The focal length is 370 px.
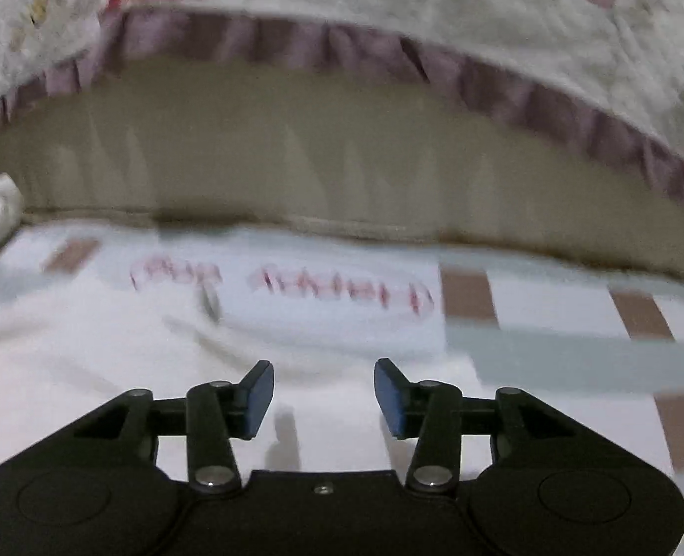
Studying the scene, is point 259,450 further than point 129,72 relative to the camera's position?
No

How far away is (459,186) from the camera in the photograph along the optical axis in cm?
31.5

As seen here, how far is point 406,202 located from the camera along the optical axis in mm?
335

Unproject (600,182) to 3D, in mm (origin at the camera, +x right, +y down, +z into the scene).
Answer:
(247, -91, 278)

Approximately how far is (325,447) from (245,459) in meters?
0.04

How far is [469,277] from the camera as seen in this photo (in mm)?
296

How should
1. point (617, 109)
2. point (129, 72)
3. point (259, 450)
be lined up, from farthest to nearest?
point (129, 72), point (617, 109), point (259, 450)

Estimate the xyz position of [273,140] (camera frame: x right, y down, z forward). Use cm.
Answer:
(-6.4, -13.0, 32.6)

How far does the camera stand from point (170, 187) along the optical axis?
0.38 meters

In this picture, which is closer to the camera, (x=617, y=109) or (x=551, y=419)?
(x=551, y=419)

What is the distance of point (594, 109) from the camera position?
0.23m

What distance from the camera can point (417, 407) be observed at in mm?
95

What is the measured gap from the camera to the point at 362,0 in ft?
0.75

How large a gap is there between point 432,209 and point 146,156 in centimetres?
31.7

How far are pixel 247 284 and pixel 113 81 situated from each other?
0.29 metres

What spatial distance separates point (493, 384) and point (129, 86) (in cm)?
43.6

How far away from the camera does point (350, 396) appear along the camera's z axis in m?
0.20

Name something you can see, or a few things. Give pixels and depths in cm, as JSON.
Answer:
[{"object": "white garment", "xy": [80, 339], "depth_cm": 21.9}, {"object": "red lettering", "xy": [279, 288], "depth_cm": 27.7}]
